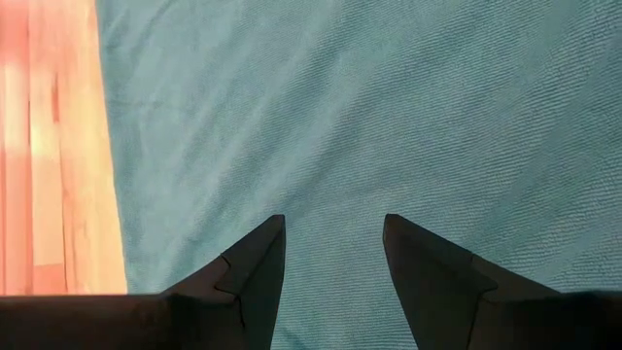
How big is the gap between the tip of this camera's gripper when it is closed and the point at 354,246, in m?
0.040

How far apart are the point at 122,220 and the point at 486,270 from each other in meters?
0.223

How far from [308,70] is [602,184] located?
0.131 metres

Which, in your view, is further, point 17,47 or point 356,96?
point 17,47

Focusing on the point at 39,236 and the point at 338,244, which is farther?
the point at 39,236

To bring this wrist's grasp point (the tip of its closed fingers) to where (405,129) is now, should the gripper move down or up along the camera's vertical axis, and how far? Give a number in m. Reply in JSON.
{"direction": "up", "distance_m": 0.039}

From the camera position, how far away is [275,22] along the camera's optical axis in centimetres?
17.5

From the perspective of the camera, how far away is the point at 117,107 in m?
0.228

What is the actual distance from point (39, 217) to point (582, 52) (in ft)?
1.200

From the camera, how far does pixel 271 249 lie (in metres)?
0.079

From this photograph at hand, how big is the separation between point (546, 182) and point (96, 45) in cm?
30.7

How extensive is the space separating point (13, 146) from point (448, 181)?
0.367 metres

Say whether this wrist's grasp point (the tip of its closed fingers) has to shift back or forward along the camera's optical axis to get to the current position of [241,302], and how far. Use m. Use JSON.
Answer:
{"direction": "back", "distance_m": 0.053}

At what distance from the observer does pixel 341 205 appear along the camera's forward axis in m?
0.150

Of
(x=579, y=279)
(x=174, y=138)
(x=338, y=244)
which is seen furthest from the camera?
(x=174, y=138)

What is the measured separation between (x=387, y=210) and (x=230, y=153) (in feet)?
0.307

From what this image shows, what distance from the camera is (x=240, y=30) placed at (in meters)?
0.185

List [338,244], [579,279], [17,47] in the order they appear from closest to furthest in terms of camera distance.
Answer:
[579,279], [338,244], [17,47]

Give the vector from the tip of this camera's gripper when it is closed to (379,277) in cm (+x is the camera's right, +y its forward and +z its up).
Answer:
(2.0, 3.0, -2.6)

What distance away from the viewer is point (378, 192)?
0.469ft

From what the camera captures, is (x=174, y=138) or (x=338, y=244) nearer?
(x=338, y=244)

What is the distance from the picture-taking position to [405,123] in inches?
5.53

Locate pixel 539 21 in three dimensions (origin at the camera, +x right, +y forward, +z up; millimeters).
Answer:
(90, 123, 61)

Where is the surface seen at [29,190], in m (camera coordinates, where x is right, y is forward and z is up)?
(-0.242, 0.268, -0.012)

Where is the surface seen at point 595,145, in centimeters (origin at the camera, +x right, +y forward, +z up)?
(10.3, 11.2, 1.1)

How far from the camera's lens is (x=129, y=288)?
0.206 m

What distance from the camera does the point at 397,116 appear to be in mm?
142
